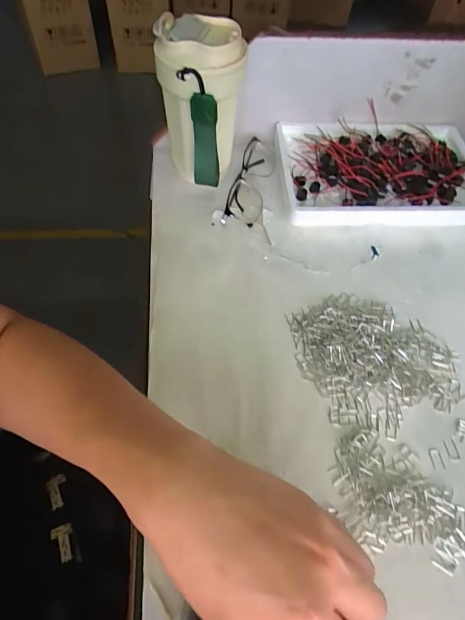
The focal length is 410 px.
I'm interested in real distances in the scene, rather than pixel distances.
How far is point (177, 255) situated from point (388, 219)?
23.8 cm

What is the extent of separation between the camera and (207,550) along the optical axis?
0.193 metres

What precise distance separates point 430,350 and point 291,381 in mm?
135

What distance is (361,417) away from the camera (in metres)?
0.340

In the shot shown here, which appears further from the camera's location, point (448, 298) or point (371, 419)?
point (448, 298)

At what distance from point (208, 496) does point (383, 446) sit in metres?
0.181

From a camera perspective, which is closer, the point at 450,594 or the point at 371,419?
the point at 450,594

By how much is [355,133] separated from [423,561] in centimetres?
46.2

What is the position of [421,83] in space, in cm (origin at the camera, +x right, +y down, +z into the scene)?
(23.0, -27.4, 49.5)

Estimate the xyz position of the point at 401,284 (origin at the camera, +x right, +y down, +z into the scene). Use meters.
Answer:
(0.173, -0.026, 0.419)

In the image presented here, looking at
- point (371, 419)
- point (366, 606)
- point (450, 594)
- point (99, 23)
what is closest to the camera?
point (366, 606)

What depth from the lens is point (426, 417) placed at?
0.343 m

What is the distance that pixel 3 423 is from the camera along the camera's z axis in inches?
12.76

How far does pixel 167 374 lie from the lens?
358 mm

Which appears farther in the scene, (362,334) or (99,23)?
(99,23)

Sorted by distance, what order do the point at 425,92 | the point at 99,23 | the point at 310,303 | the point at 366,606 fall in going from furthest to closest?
the point at 99,23 → the point at 425,92 → the point at 310,303 → the point at 366,606

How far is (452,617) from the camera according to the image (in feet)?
0.870

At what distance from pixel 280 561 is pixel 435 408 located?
8.70 inches

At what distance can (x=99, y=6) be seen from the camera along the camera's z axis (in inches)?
62.84

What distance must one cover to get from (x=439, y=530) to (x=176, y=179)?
1.390 feet

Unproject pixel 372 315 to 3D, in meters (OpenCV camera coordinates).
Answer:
(0.132, 0.005, 0.385)

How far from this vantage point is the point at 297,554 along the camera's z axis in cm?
19.2

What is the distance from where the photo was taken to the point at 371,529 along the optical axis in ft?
0.954
